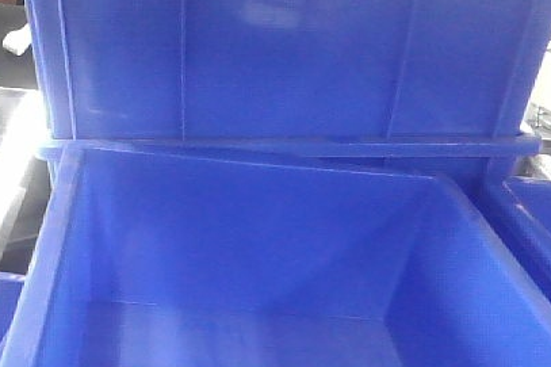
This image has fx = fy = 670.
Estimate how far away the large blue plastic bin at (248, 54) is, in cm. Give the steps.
True span ≈ 42.7 cm
Opposite edges: (34, 54), (542, 54)
Apparent span = 542 − 34 = 508 px
Depth = focal length × true span ÷ apparent span = 670 × 42.7 ÷ 508 = 56.3 cm
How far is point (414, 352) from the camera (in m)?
0.607
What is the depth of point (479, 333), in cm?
50.3
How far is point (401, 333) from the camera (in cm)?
64.1
